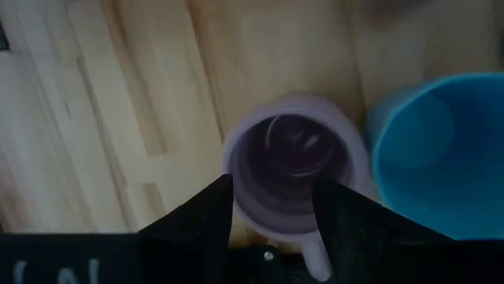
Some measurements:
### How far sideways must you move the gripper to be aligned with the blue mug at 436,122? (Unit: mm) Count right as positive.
+143

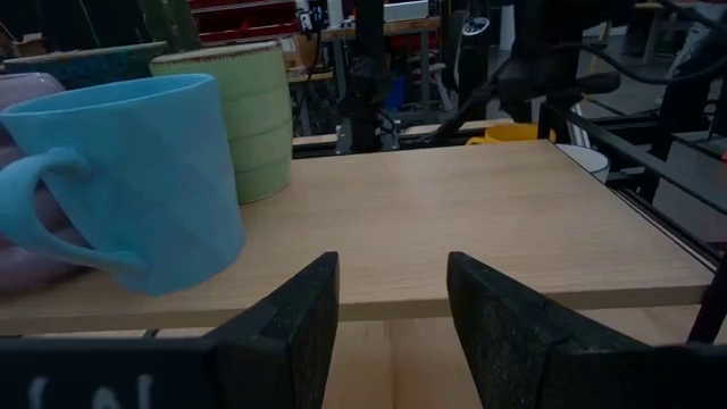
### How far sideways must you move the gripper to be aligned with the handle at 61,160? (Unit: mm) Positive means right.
-127

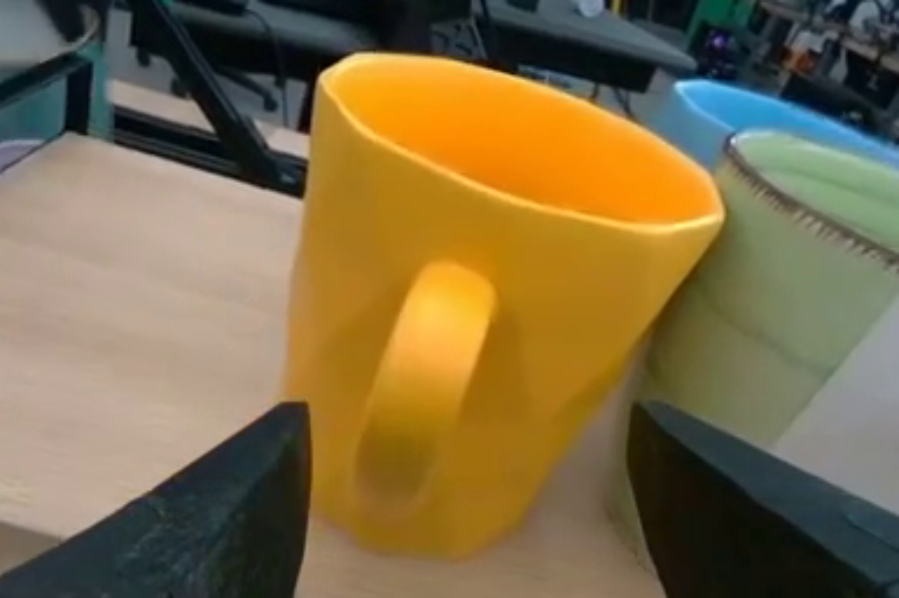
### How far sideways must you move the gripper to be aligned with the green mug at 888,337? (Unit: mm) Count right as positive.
+77

